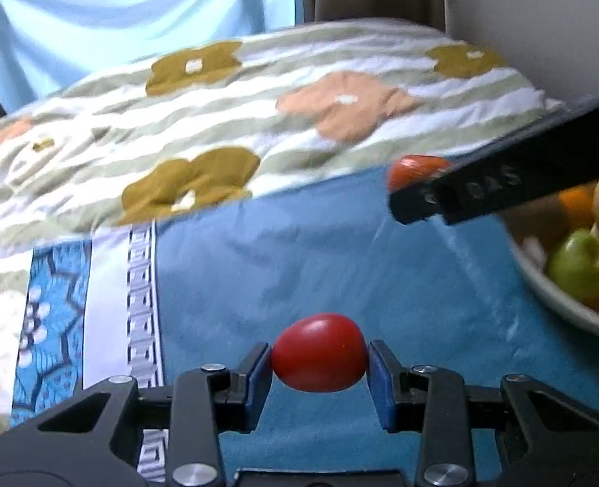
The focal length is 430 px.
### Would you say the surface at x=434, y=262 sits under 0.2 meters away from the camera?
No.

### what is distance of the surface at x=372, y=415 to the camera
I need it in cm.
Its depth is about 23.7 centimeters.

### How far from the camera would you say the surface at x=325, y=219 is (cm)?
Roughly 35.5 centimeters from the viewpoint.

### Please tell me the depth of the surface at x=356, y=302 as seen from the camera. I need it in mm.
Estimated at 296 millimeters.

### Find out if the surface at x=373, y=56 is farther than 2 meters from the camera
No.

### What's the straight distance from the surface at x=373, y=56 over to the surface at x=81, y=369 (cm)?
My estimate is 99.6 centimeters.

